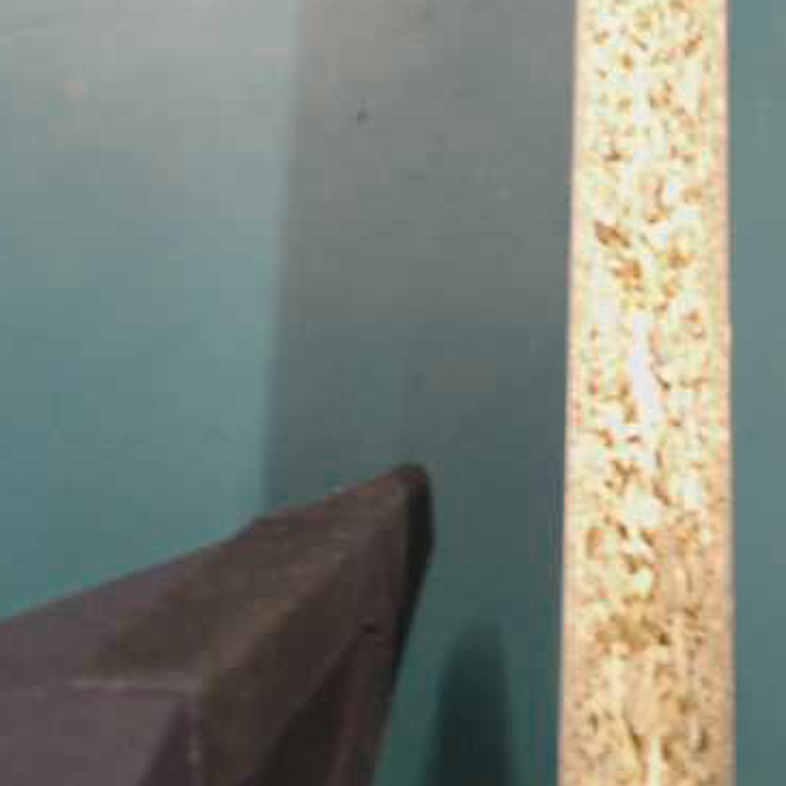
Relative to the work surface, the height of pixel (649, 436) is 5.0 cm.
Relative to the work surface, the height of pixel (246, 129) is 0.0 cm.
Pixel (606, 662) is 5.1 cm above the work surface.
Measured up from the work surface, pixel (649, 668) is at 5.1 cm.
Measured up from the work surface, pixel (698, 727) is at 5.1 cm.
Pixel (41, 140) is 0.0 cm above the work surface.
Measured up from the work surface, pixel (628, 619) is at 5.0 cm.
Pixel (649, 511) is 5.0 cm above the work surface.
